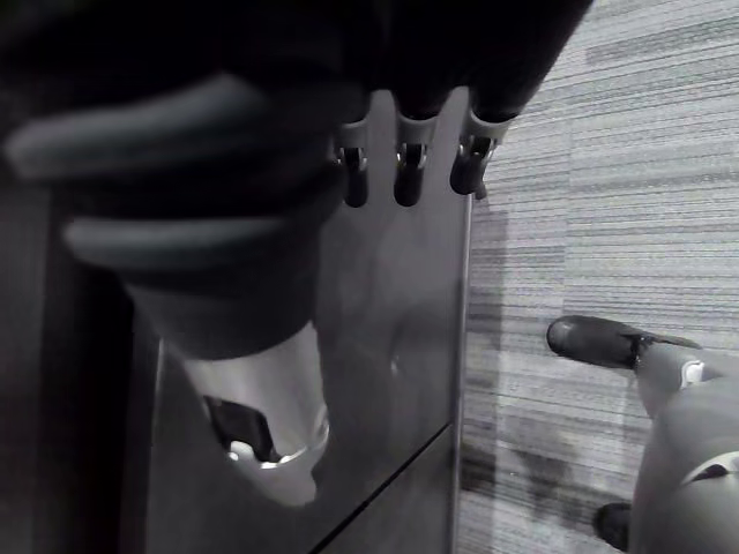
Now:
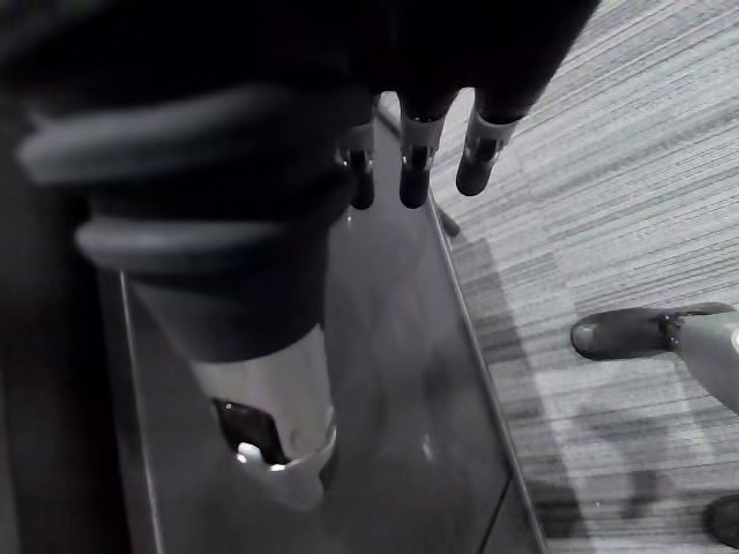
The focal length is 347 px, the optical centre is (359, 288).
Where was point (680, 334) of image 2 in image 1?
[644, 354]
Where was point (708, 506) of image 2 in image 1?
[604, 505]
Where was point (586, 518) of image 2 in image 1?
[497, 482]
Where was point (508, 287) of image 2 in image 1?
[510, 266]
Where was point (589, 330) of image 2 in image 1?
[567, 328]
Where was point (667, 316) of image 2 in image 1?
[643, 338]
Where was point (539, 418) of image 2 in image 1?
[491, 389]
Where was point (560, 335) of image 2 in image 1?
[540, 324]
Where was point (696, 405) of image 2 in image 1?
[632, 422]
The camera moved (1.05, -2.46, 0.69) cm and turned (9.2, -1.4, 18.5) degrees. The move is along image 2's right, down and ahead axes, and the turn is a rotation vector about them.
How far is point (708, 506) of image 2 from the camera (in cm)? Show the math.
Match in image 1: (604, 505)
Lens distortion: too large to triangulate
Depth ~ 43.2 cm
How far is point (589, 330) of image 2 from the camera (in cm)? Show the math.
Match in image 1: (567, 328)
Lens distortion: small
Corrected for the turn = (567, 328) rotated by (-9.2, 1.4, -18.5) degrees = (593, 313)
Disparity in y = 313 - 330 = -17 px
Pixels from centre = 313 - 288 = 25 px
Depth = (focal length * move down - pixels from centre * move ahead) / disparity = (347 * (-2.46) - 25 * 0.69) / (-17) = (-853.62 - 17.25) / (-17) = -870.87 / (-17) = 51.2 cm
